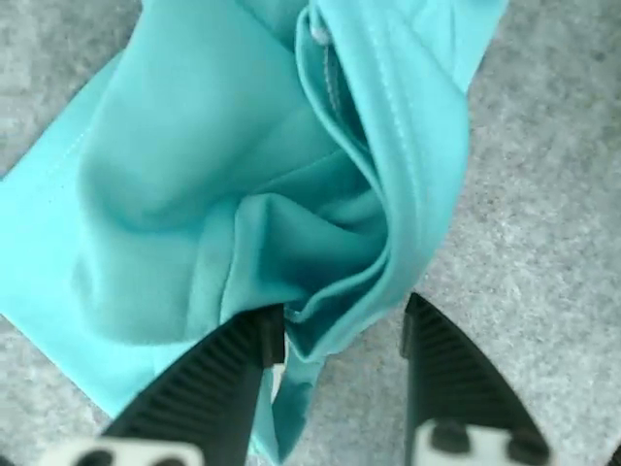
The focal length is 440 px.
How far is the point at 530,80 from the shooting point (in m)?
0.141

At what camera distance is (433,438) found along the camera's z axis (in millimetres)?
75

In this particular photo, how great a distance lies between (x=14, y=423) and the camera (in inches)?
7.52

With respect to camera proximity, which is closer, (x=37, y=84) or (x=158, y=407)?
(x=158, y=407)

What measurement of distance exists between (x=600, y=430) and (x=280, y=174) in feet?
0.533

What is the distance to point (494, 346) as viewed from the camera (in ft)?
0.549

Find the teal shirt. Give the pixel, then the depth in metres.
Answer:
[244,194], 0.137 metres

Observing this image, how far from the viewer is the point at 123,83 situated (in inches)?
4.87

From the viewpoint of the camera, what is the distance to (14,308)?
0.554ft

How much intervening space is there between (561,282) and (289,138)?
0.364ft

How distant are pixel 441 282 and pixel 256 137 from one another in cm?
8.6

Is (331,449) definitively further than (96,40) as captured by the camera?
Yes

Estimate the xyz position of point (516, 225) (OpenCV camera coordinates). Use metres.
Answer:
(0.073, -0.003, 0.155)

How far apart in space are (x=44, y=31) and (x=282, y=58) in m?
0.086

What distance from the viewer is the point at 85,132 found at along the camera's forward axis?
14.7cm

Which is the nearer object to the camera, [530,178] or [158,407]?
[158,407]

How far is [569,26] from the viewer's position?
0.136 m

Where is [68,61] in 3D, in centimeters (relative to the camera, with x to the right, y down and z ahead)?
(-8.1, -5.8, 14.7)
